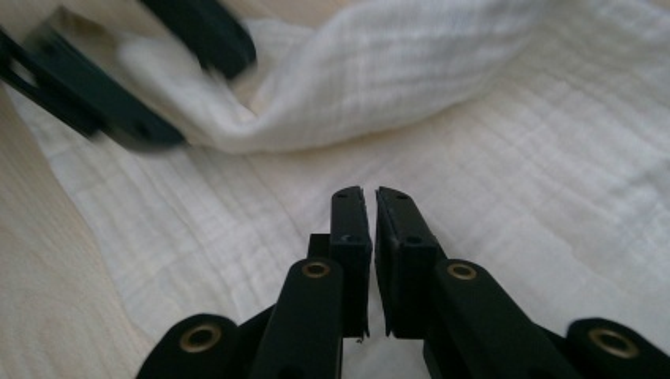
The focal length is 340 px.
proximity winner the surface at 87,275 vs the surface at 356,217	surface at 356,217
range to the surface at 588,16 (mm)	173
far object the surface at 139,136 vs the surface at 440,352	surface at 139,136
